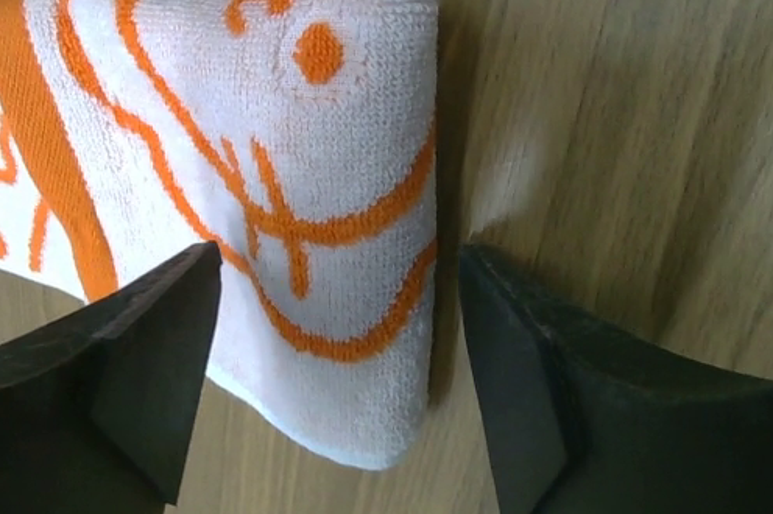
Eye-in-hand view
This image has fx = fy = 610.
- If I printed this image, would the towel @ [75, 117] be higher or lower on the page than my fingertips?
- Higher.
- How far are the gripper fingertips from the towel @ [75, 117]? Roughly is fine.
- 0.08 meters.
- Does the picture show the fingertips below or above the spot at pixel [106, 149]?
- Below.
